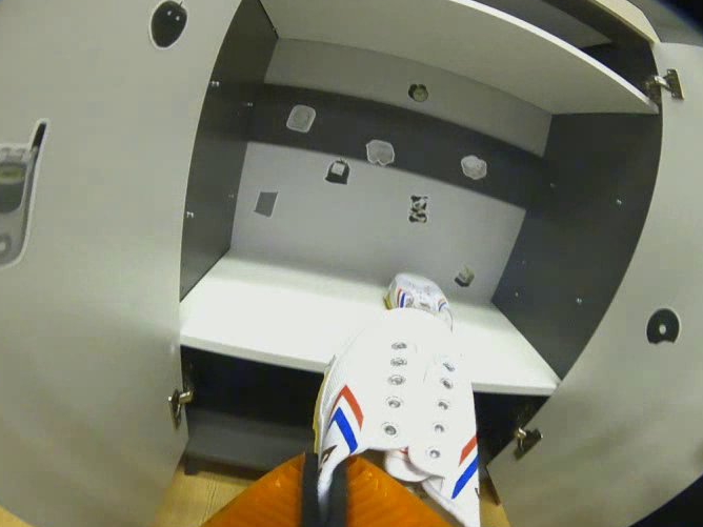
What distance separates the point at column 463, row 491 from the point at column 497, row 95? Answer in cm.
56.0 cm
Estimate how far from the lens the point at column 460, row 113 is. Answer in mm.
447 mm
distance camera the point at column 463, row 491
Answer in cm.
10.4 cm
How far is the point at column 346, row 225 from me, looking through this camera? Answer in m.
0.513 m
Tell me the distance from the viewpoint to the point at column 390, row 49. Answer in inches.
14.8 in
